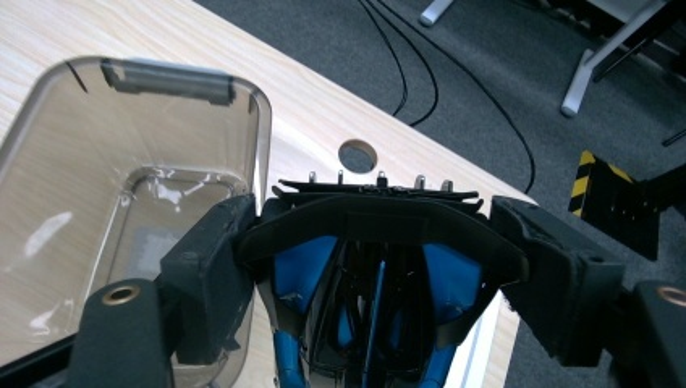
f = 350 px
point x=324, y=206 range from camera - 8 centimetres
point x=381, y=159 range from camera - 44 centimetres
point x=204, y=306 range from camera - 7 centimetres
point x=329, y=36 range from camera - 138 centimetres
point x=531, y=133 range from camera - 139 centimetres
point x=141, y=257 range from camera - 33 centimetres
